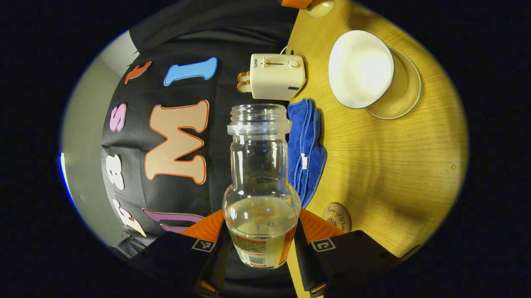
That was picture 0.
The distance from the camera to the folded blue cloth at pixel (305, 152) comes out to 27.3 cm.
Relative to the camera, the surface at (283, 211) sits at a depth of 8.2 cm.
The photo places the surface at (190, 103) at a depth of 46.2 cm.
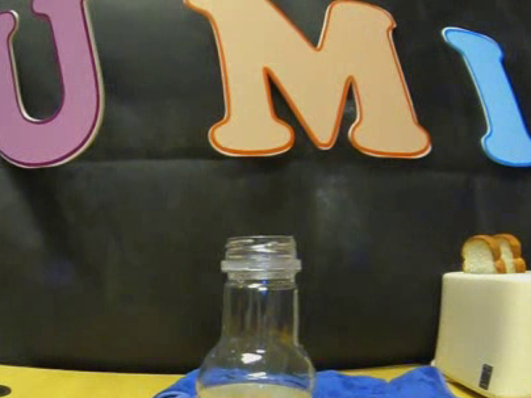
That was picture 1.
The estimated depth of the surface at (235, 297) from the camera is 19.2 cm.
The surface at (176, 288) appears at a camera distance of 54.9 cm.
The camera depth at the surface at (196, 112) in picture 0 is 46.5 cm.
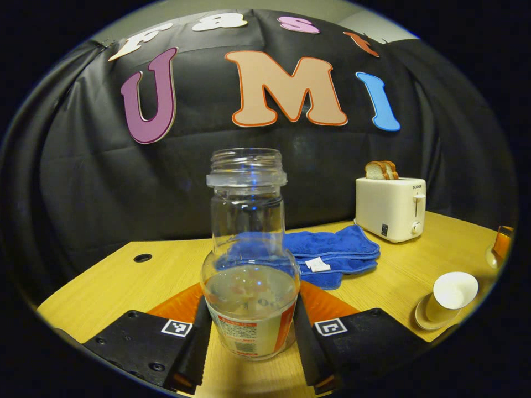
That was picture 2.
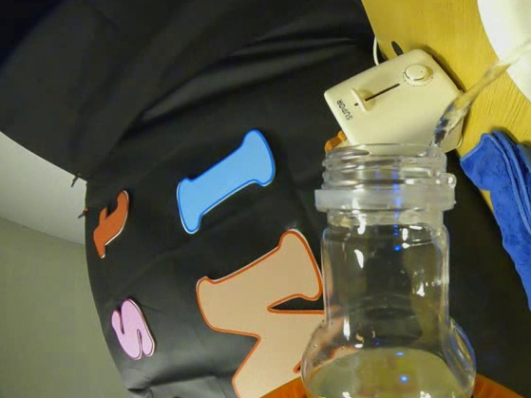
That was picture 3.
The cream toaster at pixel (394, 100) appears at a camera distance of 29.9 cm.
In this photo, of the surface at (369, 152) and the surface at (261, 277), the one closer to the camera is the surface at (369, 152).
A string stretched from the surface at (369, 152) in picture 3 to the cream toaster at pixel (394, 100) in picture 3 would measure 26.5 cm.
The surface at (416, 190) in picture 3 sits 7.5 cm from the camera.
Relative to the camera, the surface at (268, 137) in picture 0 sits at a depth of 8.1 cm.
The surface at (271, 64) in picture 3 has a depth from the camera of 56.2 cm.
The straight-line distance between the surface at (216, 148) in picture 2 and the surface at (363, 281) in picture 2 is 45.9 cm.
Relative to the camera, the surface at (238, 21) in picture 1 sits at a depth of 59.8 cm.
